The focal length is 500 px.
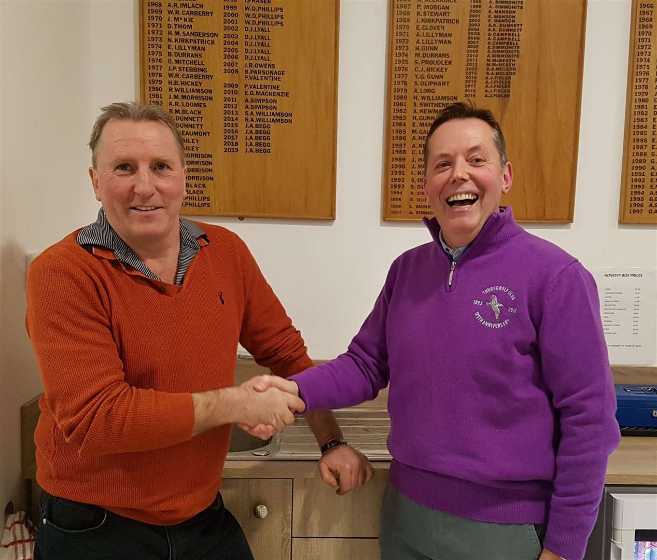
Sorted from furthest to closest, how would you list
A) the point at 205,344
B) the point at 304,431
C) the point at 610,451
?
the point at 304,431 → the point at 205,344 → the point at 610,451

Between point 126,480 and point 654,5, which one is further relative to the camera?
point 654,5

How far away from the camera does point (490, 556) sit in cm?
102

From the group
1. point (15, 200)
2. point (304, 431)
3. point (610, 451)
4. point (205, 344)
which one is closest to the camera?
point (610, 451)

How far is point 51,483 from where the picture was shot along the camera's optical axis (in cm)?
108

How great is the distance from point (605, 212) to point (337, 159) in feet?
3.37

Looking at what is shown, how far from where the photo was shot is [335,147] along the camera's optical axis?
180cm

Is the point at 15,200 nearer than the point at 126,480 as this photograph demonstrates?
No

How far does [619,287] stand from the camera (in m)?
1.88

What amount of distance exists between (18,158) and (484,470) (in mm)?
1400

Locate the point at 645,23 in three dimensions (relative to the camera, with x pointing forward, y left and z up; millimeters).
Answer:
(1786, -1136, 920)

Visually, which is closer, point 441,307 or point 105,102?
point 441,307

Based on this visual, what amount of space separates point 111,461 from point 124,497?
8 centimetres

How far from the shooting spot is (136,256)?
112 centimetres

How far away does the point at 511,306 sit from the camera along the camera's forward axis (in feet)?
3.30

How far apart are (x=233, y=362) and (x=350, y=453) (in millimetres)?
375

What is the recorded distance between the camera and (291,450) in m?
1.41

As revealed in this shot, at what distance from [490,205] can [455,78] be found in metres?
0.91

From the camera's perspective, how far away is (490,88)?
5.90 ft

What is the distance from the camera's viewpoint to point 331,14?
1.75m

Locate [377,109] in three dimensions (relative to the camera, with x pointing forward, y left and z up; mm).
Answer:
(1825, -178, 625)

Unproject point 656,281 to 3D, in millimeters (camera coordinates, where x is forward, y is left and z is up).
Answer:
(1875, -1232, -7)

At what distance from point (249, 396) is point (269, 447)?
375mm
